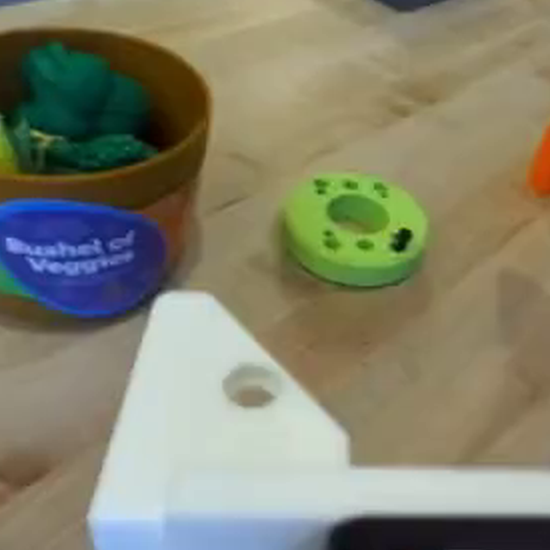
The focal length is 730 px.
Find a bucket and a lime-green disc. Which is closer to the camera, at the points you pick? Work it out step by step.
Bucket: at (59, 245), depth ≈ 31.0 cm
Lime-green disc: at (357, 227), depth ≈ 45.2 cm
Compare the depths: 31.0 < 45.2
Answer: bucket
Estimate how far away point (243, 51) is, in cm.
62.1
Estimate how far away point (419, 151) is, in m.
0.54
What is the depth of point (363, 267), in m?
0.40
